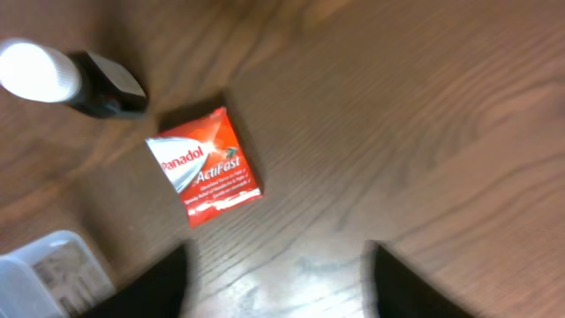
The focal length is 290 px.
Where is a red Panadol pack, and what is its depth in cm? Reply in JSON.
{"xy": [197, 151], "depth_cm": 23.6}
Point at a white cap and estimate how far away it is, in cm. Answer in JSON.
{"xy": [40, 75], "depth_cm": 15.4}
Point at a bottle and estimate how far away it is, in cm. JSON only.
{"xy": [77, 79], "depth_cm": 17.0}
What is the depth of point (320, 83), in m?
0.268
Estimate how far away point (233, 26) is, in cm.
25.8
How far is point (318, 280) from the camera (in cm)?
29.1
